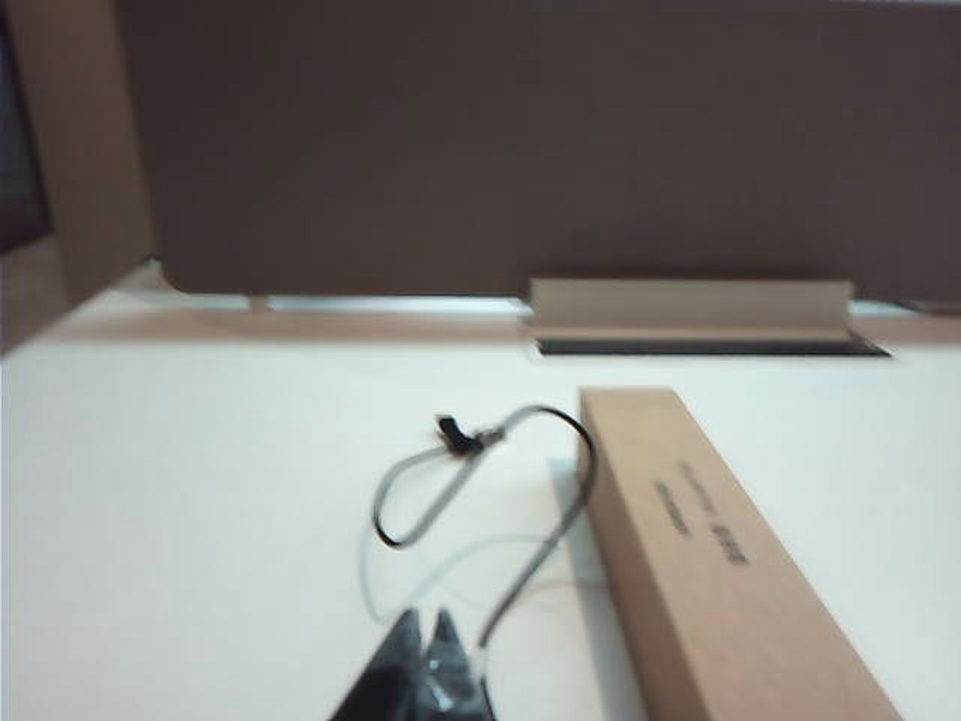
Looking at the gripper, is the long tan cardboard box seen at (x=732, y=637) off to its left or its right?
right
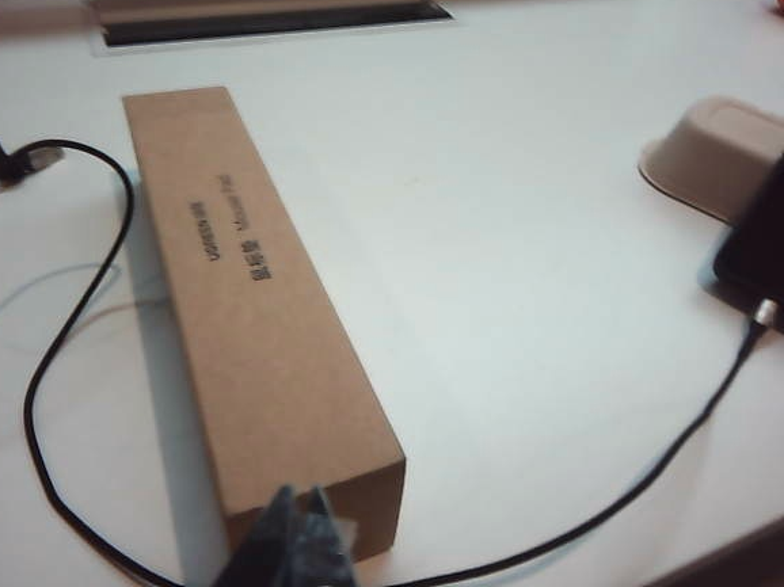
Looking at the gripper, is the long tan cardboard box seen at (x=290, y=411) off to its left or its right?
left
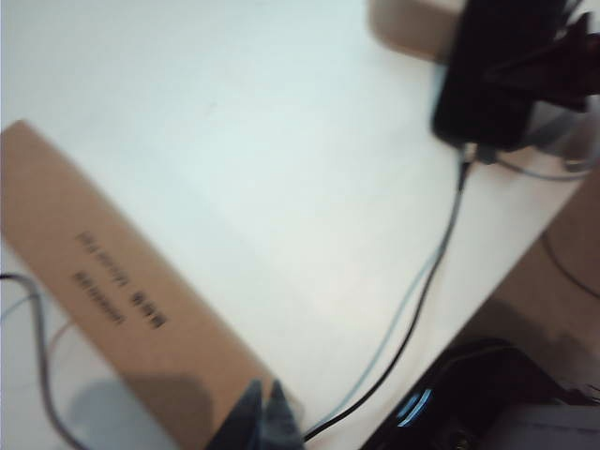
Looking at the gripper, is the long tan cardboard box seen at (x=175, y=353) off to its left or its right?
left
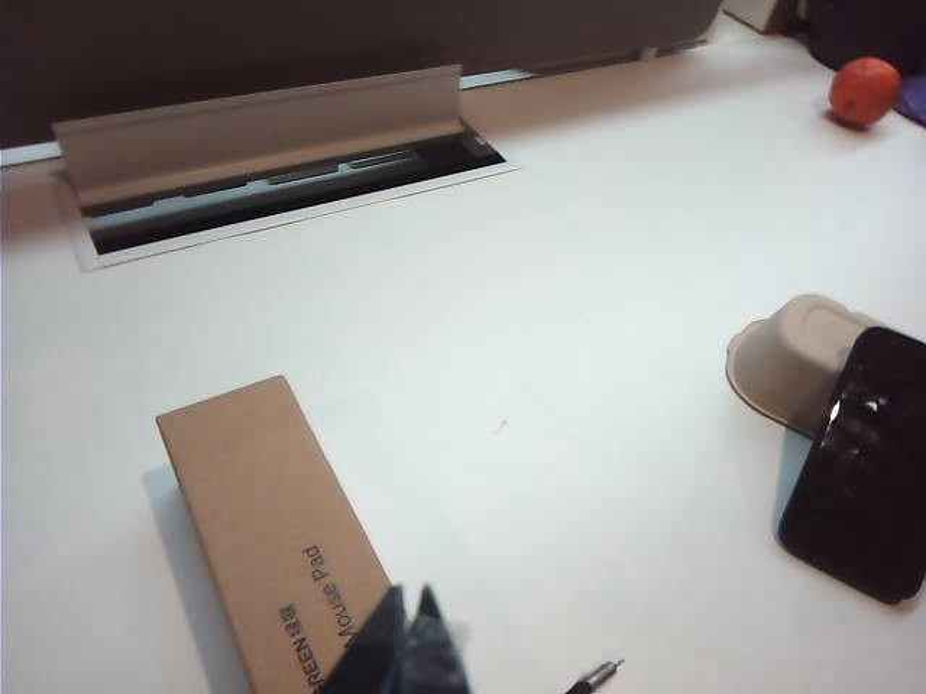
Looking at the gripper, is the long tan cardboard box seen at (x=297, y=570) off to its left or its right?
left
